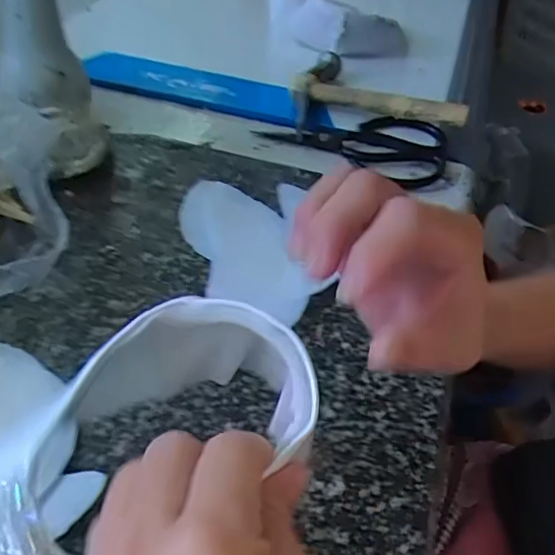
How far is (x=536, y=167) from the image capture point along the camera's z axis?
3.337 ft

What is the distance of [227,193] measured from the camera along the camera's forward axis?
47.2 cm

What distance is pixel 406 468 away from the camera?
32.3 centimetres

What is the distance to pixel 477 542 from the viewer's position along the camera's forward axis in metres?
0.365

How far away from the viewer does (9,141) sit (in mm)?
403

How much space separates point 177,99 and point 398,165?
0.247 meters

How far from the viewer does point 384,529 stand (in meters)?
0.300

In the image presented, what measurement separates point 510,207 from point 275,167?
26.91 inches

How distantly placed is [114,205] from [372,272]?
1.013 feet

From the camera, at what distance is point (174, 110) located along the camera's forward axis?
60.0 cm

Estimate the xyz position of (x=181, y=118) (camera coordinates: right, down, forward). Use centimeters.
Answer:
(-10.0, -16.6, 59.4)

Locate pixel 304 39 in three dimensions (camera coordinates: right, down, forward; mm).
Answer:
(32, -286, 684)

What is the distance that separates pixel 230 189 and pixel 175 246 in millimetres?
73

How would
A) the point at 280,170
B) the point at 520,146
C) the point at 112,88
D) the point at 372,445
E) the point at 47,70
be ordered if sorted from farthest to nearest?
the point at 520,146, the point at 112,88, the point at 280,170, the point at 47,70, the point at 372,445

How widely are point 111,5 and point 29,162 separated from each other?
1.878 ft

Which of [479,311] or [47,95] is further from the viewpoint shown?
[47,95]

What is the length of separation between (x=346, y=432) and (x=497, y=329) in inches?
4.47

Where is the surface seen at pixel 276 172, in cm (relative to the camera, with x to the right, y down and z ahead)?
(0.0, -9.2, 49.9)

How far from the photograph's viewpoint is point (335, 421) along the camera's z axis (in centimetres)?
34.1

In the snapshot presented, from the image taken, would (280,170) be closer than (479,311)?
No

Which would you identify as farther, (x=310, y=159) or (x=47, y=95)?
(x=310, y=159)

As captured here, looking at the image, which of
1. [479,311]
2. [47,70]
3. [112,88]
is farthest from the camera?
[112,88]

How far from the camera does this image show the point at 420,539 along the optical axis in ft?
0.973
